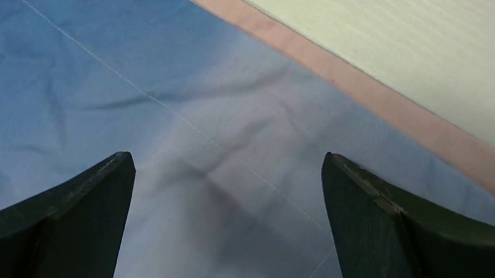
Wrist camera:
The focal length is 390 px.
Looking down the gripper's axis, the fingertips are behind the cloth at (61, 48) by 8 cm.
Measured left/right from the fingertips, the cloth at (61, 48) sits 9 cm to the left.
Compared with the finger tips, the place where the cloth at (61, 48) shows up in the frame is higher.
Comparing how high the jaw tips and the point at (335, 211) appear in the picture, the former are higher.
